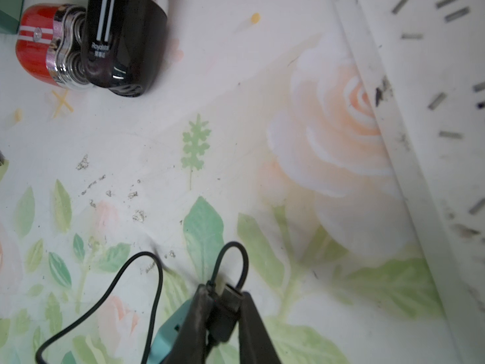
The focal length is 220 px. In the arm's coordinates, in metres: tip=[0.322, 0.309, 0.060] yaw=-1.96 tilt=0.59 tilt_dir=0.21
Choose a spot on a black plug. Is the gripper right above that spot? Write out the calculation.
Black plug: at (224, 314)
Where the gripper would land: (222, 302)
Error right in the picture ≈ 0.003 m
Error up in the picture ≈ -0.002 m
Picture right, in the arm's axes = (cos(yaw), sin(yaw)) = (cos(-1.96), sin(-1.96)) = (-0.379, -0.925)
Picture up, in the arm's axes = (-sin(yaw), cos(yaw)) = (0.925, -0.379)
Move = error right × picture right + error up × picture up = 0.003 × (-0.379, -0.925) + (-0.002) × (0.925, -0.379) = (-0.003, -0.002) m
Target = tip + move = (0.322, 0.309) + (-0.003, -0.002) = (0.319, 0.307) m
Distance to move = √((-0.003)² + (-0.002)²) = 0.004 m
Lined up (within 0.02 m)? 0.004 < 0.02, so yes
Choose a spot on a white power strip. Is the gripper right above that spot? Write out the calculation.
White power strip: at (458, 157)
Where the gripper would land: (222, 302)
Error right in the picture ≈ 0.090 m
Error up in the picture ≈ 0.059 m
Picture right, in the arm's axes = (cos(yaw), sin(yaw)) = (cos(-1.96), sin(-1.96)) = (-0.379, -0.925)
Picture up, in the arm's axes = (-sin(yaw), cos(yaw)) = (0.925, -0.379)
Move = error right × picture right + error up × picture up = 0.090 × (-0.379, -0.925) + 0.059 × (0.925, -0.379) = (0.020, -0.106) m
Target = tip + move = (0.322, 0.309) + (0.020, -0.106) = (0.342, 0.203) m
Distance to move = √(0.020² + (-0.106)²) = 0.108 m
Lined up (within 0.02 m)? 0.108 ≥ 0.02, so no
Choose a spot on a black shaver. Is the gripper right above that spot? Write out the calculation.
Black shaver: at (126, 37)
Where the gripper would land: (222, 302)
Error right in the picture ≈ -0.074 m
Error up in the picture ≈ 0.134 m
Picture right, in the arm's axes = (cos(yaw), sin(yaw)) = (cos(-1.96), sin(-1.96)) = (-0.379, -0.925)
Picture up, in the arm's axes = (-sin(yaw), cos(yaw)) = (0.925, -0.379)
Move = error right × picture right + error up × picture up = -0.074 × (-0.379, -0.925) + 0.134 × (0.925, -0.379) = (0.152, 0.018) m
Target = tip + move = (0.322, 0.309) + (0.152, 0.018) = (0.474, 0.327) m
Distance to move = √(0.152² + 0.018²) = 0.153 m
Lined up (within 0.02 m)? 0.153 ≥ 0.02, so no
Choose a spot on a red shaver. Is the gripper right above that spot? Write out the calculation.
Red shaver: at (35, 43)
Where the gripper would land: (222, 302)
Error right in the picture ≈ -0.156 m
Error up in the picture ≈ 0.143 m
Picture right, in the arm's axes = (cos(yaw), sin(yaw)) = (cos(-1.96), sin(-1.96)) = (-0.379, -0.925)
Picture up, in the arm's axes = (-sin(yaw), cos(yaw)) = (0.925, -0.379)
Move = error right × picture right + error up × picture up = -0.156 × (-0.379, -0.925) + 0.143 × (0.925, -0.379) = (0.191, 0.090) m
Target = tip + move = (0.322, 0.309) + (0.191, 0.090) = (0.513, 0.399) m
Distance to move = √(0.191² + 0.090²) = 0.211 m
Lined up (within 0.02 m)? 0.211 ≥ 0.02, so no
